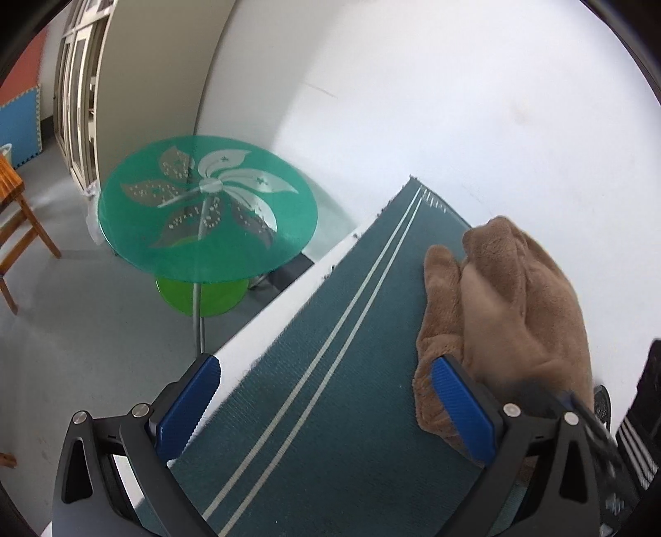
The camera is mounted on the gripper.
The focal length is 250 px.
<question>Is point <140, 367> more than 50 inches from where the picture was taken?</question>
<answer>No</answer>
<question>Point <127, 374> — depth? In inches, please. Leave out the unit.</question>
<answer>21.1</answer>
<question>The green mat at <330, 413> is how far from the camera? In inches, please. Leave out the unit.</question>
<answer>5.2</answer>
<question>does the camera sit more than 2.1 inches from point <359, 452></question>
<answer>Yes</answer>
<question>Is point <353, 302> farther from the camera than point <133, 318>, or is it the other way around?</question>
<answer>point <133, 318></answer>
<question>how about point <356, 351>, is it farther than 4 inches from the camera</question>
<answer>Yes</answer>
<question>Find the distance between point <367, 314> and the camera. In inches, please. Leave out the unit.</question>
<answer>7.5</answer>
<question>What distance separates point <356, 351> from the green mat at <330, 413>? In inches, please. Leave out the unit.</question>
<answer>1.9</answer>
